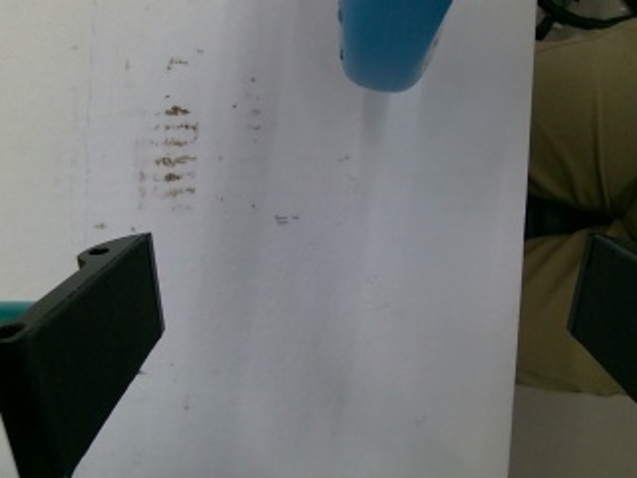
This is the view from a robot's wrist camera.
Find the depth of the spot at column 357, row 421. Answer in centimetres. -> Estimated at 29.2 centimetres.
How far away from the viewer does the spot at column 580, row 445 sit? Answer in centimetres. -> 76.9 centimetres.
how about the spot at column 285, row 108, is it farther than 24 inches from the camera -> No.
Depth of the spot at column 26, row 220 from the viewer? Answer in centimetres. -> Maybe 30.3 centimetres.
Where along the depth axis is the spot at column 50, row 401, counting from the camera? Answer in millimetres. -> I'd say 62 millimetres.
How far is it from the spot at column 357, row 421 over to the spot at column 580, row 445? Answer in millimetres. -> My estimate is 702 millimetres.
